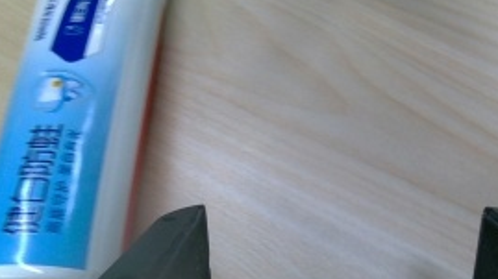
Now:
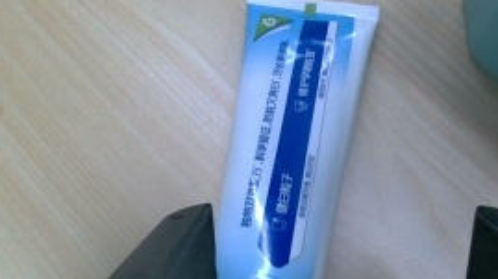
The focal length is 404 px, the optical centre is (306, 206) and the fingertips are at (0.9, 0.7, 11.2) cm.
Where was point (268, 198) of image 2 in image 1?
[64, 13]
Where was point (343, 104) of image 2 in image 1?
out of view
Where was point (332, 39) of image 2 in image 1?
out of view
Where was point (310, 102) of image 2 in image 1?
out of view
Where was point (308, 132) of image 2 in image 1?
out of view
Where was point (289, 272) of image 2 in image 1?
[86, 67]
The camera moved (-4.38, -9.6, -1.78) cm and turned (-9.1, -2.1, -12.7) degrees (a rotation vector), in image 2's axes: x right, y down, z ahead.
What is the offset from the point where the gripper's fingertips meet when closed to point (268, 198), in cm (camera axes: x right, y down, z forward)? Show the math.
Match in image 1: (64, 13)
Lens distortion: small
Without the rotation = (64, 13) rotated by (9.1, 2.1, 12.7) degrees = (119, -121)
Parallax in y = -121 - 198 = -319 px
Pixels from centre = -121 - 206 = -327 px
Depth = (focal length × move down - pixels from centre × move ahead) / parallax = (404 × (-9.6) - (-327) × (-1.78)) / (-319) = (-3878.4 - 582.06) / (-319) = -4460.46 / (-319) = 14.0 cm
Right of the camera = (x - centre x) × depth / focal length = (268 - 306) × 14.0 / 404 = -1.3 cm
Down from the camera = (y - centre y) × depth / focal length = (198 - 206) × 14.0 / 404 = -0.3 cm
From the fingertips = (right, down, depth) - fingertips = (-1.3, -0.3, 14.0) - (0.9, 0.7, 11.2) = (-2.2, -1.0, 2.8) cm
Is that point where the fingertips would close? no
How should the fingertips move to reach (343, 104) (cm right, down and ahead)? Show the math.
Match in image 1: out of view, so can't triangulate
Estimated depth ≈ 15.7 cm
Right of the camera = (x - centre x) × depth / focal length = (343 - 306) × 15.7 / 404 = 1.4 cm
Down from the camera = (y - centre y) × depth / focal length = (104 - 206) × 15.7 / 404 = -4.0 cm
From the fingertips = (right, down, depth) - fingertips = (1.4, -4.0, 15.7) - (0.9, 0.7, 11.2) = (0.5, -4.7, 4.5) cm
Is that point where the fingertips would close? no
